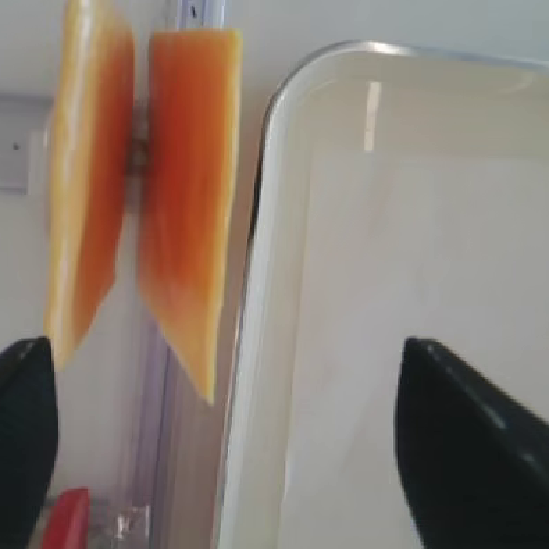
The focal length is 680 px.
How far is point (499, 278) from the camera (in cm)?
25.4
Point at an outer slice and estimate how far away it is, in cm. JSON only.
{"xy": [195, 64], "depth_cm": 16.7}
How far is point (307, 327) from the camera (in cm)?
25.6
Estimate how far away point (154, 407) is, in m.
0.257
